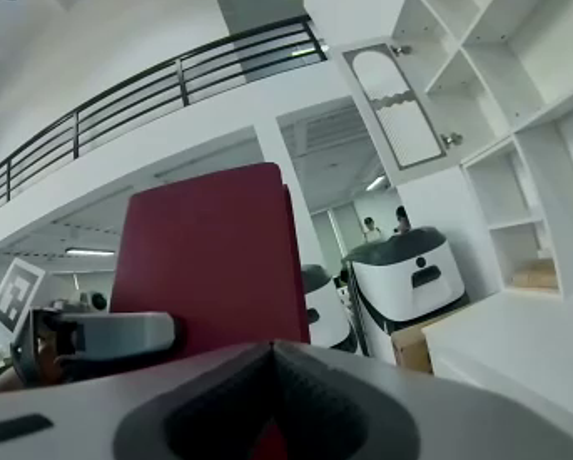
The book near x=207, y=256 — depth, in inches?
Roughly 7.1 inches.
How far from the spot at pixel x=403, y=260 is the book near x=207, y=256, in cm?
They're about 118.9 centimetres apart.
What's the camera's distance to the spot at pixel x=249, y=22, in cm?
I'd say 279.5 centimetres.
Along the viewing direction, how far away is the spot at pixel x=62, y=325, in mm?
Maybe 141 millimetres.
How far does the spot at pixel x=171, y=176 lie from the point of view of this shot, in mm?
About 2953 millimetres.
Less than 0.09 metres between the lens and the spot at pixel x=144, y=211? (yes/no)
no
